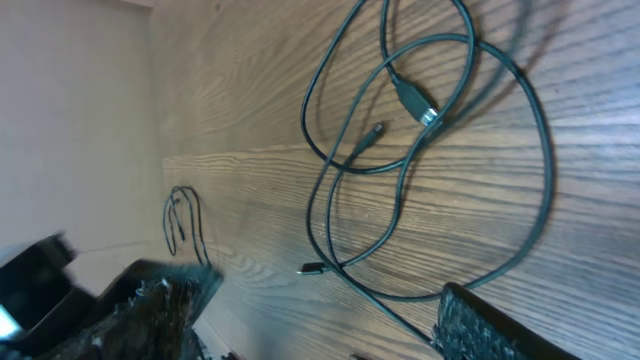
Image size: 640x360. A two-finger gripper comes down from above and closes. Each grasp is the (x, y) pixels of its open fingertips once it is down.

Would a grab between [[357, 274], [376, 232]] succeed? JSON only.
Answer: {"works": false, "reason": "slips"}

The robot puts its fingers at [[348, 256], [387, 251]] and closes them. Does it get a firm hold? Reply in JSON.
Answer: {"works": false, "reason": "slips"}

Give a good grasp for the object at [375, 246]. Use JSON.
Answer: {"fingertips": [[355, 243], [368, 271]]}

